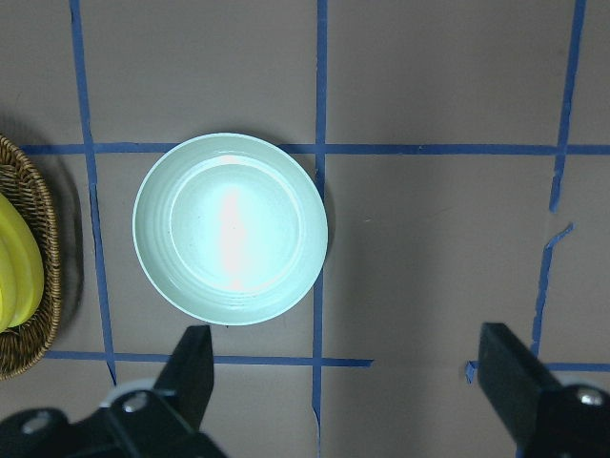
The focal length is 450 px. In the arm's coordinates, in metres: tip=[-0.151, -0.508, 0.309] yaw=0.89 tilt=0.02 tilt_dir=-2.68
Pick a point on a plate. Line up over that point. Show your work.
Plate: at (230, 228)
Where the gripper would land: (336, 206)
Error right in the picture ≈ -0.110 m
Error up in the picture ≈ -0.021 m
Picture right, in the arm's axes = (cos(yaw), sin(yaw)) = (cos(0.89), sin(0.89)) = (0.629, 0.777)
Picture up, in the arm's axes = (-sin(yaw), cos(yaw)) = (-0.777, 0.629)
Move = error right × picture right + error up × picture up = -0.110 × (0.629, 0.777) + (-0.021) × (-0.777, 0.629) = (-0.053, -0.099) m
New position = tip + move = (-0.151, -0.508) + (-0.053, -0.099) = (-0.204, -0.607) m
Length of the move = √((-0.053)² + (-0.099)²) = 0.112 m
Already lined up (within 0.02 m)? 0.112 ≥ 0.02, so no
